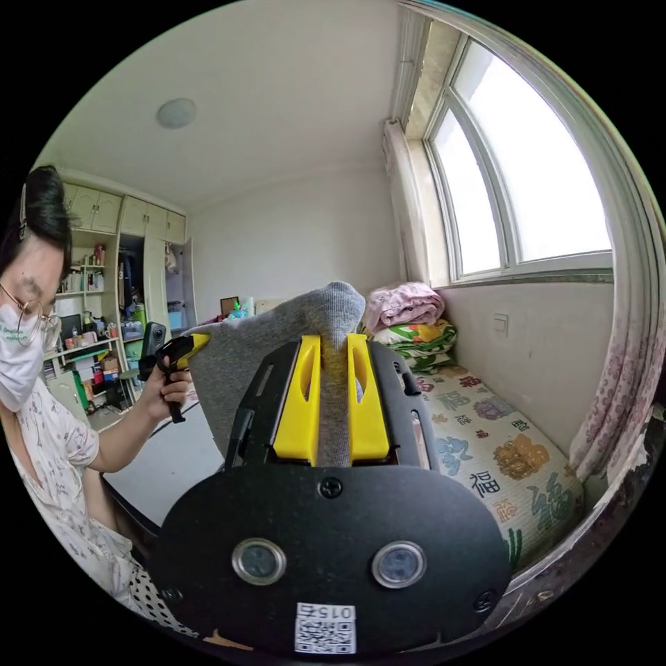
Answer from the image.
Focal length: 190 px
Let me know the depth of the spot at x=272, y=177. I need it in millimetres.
2204 mm
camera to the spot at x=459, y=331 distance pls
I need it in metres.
1.217 m
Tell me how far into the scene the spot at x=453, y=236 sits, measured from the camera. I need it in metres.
1.431 m
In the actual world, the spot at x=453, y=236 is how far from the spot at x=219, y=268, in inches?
121.7 in
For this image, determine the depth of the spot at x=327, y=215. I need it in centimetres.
227.2 cm
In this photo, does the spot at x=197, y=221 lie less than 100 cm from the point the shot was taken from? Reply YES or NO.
NO
